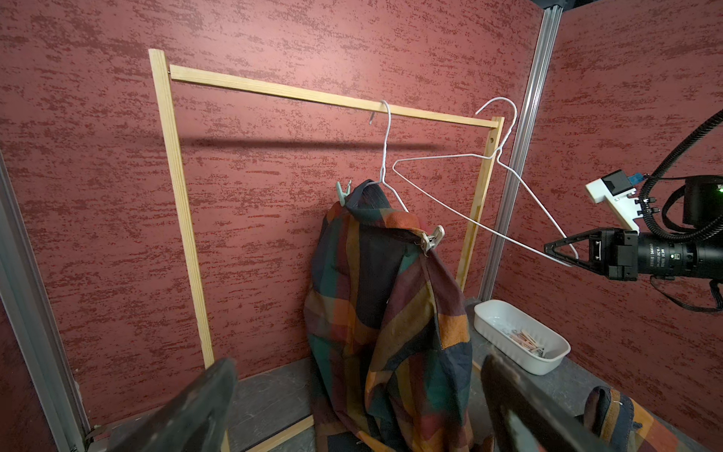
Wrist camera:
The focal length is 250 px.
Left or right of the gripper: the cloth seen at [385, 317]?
right

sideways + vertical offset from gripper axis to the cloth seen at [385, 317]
3.7cm right and 18.0cm down

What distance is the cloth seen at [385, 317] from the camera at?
35.3cm

